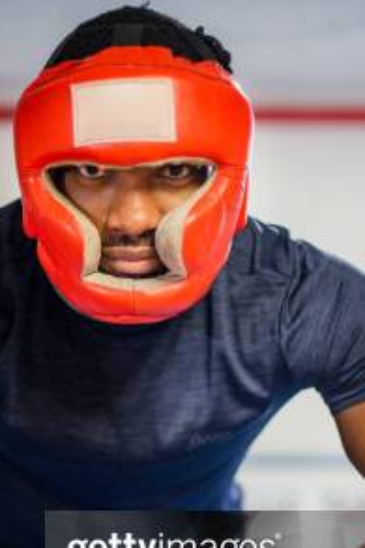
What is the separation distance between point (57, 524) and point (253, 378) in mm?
190

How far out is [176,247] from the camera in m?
0.86

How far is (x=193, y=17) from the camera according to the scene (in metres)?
1.97

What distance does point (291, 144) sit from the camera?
2820mm

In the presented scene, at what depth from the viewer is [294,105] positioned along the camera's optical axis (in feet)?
9.00

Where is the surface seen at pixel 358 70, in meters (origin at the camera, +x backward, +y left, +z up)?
(-2.44, -0.33, 0.38)

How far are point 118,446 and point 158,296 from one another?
0.53ft

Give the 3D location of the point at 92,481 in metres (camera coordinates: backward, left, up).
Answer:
(-0.99, 0.07, -0.16)

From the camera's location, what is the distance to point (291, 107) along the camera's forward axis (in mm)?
2753

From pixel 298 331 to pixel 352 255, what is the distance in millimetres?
1906

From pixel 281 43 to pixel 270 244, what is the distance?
1253 millimetres

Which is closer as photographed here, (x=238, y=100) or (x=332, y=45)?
(x=238, y=100)

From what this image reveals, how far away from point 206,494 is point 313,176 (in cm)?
181

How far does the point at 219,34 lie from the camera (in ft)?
7.02

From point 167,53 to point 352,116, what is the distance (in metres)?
1.92

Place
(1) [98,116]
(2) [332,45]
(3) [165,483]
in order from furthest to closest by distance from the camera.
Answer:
(2) [332,45], (3) [165,483], (1) [98,116]

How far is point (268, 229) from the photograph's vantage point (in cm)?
106

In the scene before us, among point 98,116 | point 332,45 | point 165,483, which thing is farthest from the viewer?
point 332,45

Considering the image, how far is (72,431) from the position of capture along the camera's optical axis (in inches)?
38.1

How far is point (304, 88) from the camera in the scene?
8.54ft

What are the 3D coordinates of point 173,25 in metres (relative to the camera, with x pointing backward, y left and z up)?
(-0.96, 0.01, 0.18)

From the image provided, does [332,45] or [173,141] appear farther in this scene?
[332,45]
